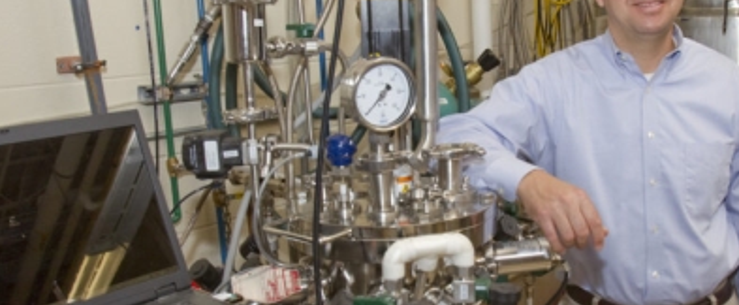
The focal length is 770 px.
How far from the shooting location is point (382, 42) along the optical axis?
1.42m

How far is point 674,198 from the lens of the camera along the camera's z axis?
137cm

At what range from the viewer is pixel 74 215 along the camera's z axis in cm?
108

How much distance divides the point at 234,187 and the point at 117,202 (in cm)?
68

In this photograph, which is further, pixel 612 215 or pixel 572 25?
pixel 572 25

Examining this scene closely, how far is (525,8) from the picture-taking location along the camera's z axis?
107 inches

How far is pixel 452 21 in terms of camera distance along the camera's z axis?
2.48 meters

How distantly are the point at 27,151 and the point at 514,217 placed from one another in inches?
32.9

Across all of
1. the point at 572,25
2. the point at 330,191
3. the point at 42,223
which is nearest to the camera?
the point at 42,223

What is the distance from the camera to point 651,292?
139 cm

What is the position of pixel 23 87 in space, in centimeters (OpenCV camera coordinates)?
(-64, -12, 154)

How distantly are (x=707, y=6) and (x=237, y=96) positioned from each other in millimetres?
1244

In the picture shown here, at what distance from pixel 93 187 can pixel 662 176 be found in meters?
0.95

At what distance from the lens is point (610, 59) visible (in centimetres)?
146

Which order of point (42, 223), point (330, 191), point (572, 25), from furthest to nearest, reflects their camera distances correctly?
point (572, 25) → point (330, 191) → point (42, 223)

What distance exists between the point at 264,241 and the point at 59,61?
0.58 metres

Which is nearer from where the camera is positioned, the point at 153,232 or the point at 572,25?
the point at 153,232

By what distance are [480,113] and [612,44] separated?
0.98 ft

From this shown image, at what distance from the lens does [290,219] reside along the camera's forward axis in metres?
1.26

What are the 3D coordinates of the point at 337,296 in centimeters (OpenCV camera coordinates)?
(-5, 22, 118)

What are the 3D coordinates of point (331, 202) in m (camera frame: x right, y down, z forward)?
(-0.06, 0.08, 1.24)

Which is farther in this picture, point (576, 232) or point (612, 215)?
point (612, 215)

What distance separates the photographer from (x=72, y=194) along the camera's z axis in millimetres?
1077
